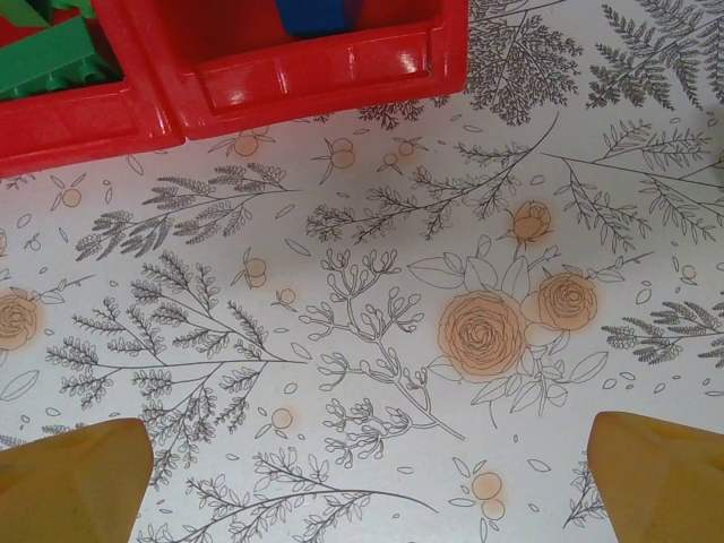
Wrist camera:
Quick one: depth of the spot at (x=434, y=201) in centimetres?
21 cm
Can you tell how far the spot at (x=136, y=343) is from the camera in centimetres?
20 cm
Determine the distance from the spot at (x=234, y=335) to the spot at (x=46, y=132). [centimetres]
11 cm
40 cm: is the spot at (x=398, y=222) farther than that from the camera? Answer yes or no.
no
